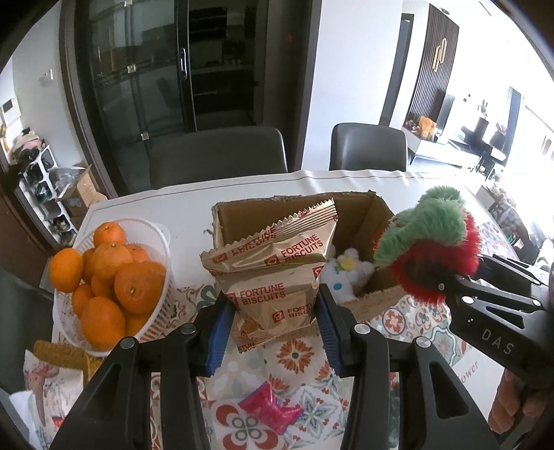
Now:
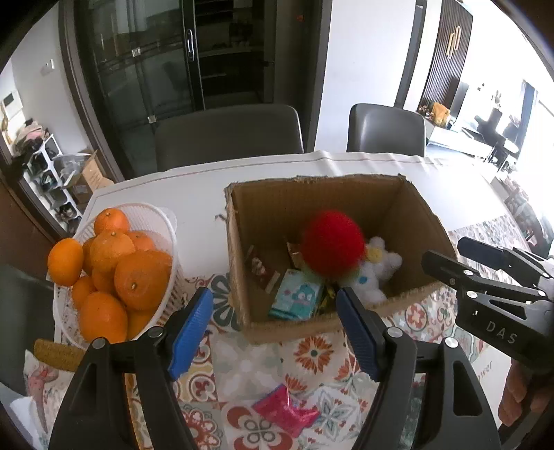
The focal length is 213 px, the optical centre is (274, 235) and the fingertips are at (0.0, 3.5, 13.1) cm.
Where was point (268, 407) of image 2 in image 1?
[253, 404]
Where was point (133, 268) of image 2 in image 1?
[132, 276]
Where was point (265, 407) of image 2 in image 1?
[250, 405]
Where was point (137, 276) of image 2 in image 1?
[135, 282]
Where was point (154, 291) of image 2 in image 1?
[150, 296]
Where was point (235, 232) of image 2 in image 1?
[221, 245]
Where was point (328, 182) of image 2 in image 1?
[302, 201]
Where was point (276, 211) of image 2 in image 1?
[257, 227]
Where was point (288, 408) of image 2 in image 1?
[271, 404]
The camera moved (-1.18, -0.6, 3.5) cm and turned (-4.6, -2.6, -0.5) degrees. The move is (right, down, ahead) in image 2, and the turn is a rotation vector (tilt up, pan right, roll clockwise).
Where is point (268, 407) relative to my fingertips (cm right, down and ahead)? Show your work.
Same point in image 1: (253, 404)
Lens distortion: large, but it mostly cancels out here
Without the rotation = (253, 404) rotated by (4.6, 2.6, 0.5) degrees = (262, 377)
Parallax in y = 377 - 407 = -30 px
Pixels from centre = 377 - 235 = 142 px
Depth = (focal length * move down - pixels from centre * move ahead) / parallax = (213 * (-0.6) - 142 * 3.5) / (-30) = (-127.8 - 497) / (-30) = -624.8 / (-30) = 20.8 cm
Right of the camera: about -0.8 cm
Down from the camera: about 22.1 cm
From the fingertips = (right, down, depth) - fingertips = (-0.8, 22.1, 20.8) - (0.0, 3.5, 13.1) = (-0.8, 18.6, 7.7) cm
If I closed now, would that point be between the fingertips? no
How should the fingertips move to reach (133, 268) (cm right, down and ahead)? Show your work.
Same point in image 1: (132, 276)
Lens distortion: too large to triangulate
Depth: about 19.5 cm
Right of the camera: about -15.4 cm
Down from the camera: about 3.7 cm
From the fingertips = (right, down, depth) - fingertips = (-15.4, 3.7, 19.5) - (0.0, 3.5, 13.1) = (-15.4, 0.2, 6.4) cm
If I closed now, would that point be between the fingertips? no
